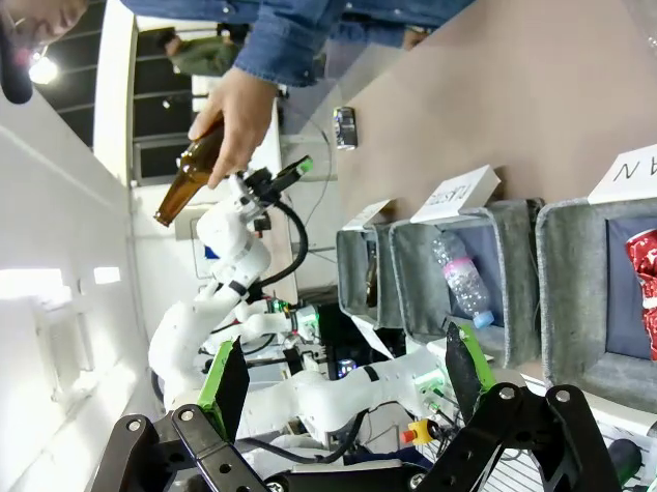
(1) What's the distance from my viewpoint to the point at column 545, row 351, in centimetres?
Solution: 32.7
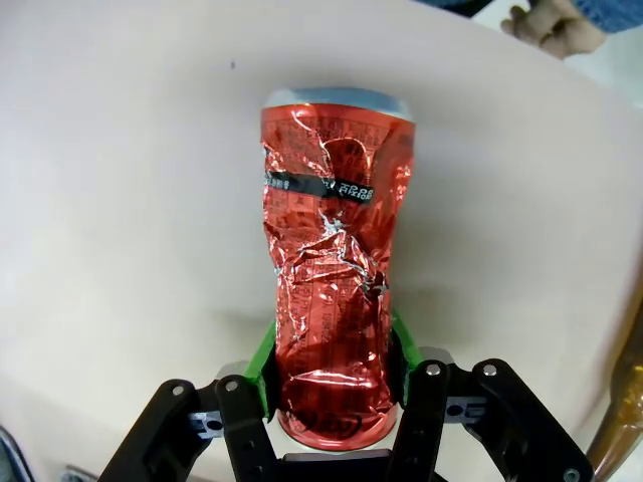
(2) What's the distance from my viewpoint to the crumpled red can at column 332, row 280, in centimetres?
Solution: 11.3
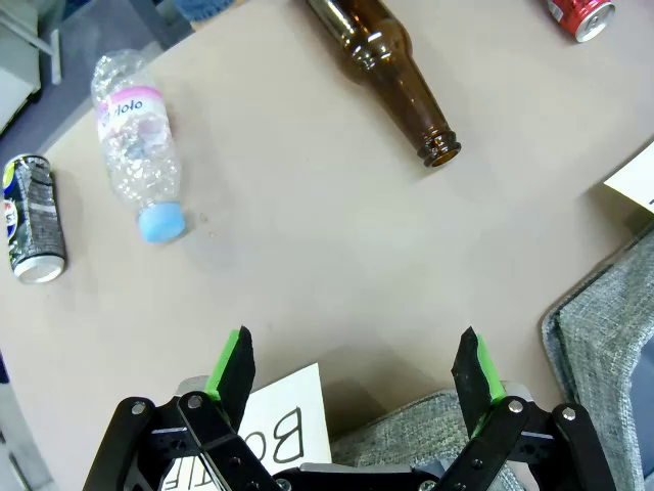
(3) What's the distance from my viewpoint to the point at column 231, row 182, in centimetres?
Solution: 23.9
